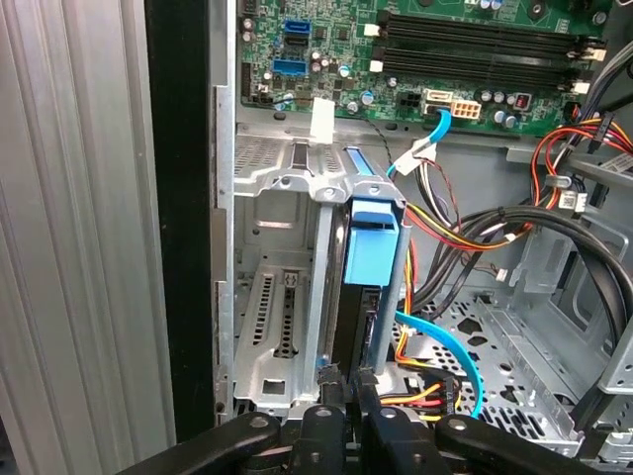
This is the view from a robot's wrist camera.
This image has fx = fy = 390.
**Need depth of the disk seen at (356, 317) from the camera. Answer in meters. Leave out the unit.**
0.191

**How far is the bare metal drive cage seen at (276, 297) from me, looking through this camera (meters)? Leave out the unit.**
0.302

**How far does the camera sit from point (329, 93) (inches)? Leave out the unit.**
10.9

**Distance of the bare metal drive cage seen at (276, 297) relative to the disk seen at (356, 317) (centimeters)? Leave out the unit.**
12.2

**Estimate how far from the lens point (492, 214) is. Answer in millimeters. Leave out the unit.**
276

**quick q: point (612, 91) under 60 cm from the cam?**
Yes.

